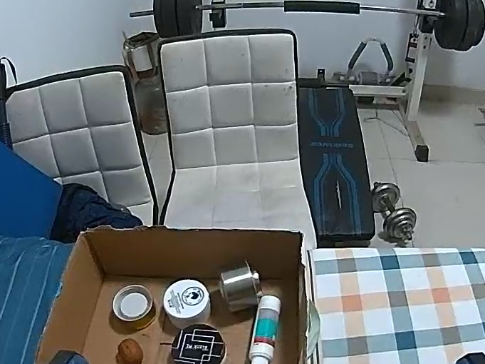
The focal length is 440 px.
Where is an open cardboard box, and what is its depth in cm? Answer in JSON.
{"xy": [67, 298], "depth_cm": 56.9}
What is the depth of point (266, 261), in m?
0.661
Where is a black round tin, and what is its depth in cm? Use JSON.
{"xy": [199, 350], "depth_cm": 57.5}
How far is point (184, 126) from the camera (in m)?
1.274
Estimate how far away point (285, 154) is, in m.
1.361
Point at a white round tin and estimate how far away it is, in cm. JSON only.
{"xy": [186, 300], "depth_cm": 62.3}
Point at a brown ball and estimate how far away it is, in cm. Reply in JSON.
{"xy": [129, 352], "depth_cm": 57.3}
